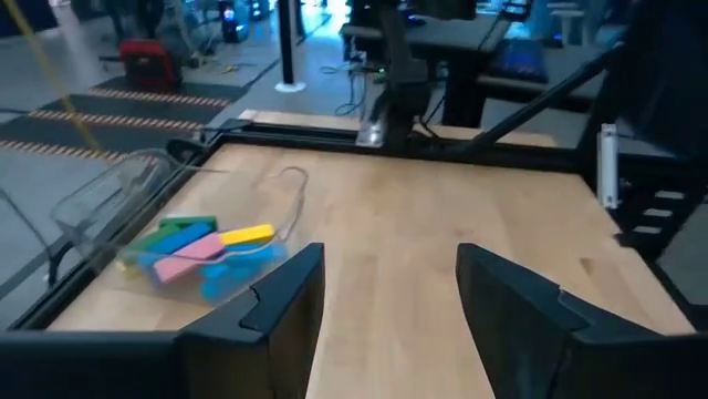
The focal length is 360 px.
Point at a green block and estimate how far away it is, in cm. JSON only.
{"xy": [138, 245], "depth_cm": 44.8}
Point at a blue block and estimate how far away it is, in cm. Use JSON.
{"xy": [178, 239], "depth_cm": 45.5}
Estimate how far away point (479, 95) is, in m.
1.004
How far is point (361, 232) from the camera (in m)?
0.536
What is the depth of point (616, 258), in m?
0.506
